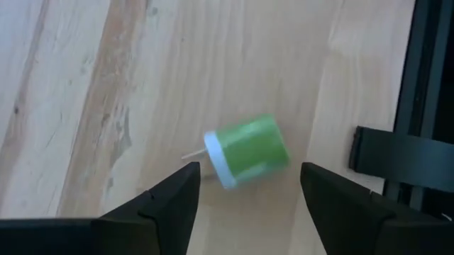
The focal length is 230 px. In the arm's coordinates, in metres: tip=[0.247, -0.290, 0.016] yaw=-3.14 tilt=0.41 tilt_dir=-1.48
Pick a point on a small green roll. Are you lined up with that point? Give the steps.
Small green roll: pixel (246, 149)
Spot straight below the gripper: (250, 170)
Gap right in the image ≈ -0.002 m
Gap up in the image ≈ 0.009 m
Image right, in the arm's axes = (cos(yaw), sin(yaw)) = (cos(-3.14), sin(-3.14)) = (-1.000, -0.002)
Image up, in the arm's axes = (-sin(yaw), cos(yaw)) = (0.002, -1.000)
Move = gap right × image right + gap up × image up = -0.002 × (-1.000, -0.002) + 0.009 × (0.002, -1.000) = (0.002, -0.009) m
Target = tip + move = (0.247, -0.290) + (0.002, -0.009) = (0.249, -0.299) m
Distance to move = √(0.002² + (-0.009)²) = 0.009 m
Lined up (within 0.02 m)? 0.009 < 0.02, so yes
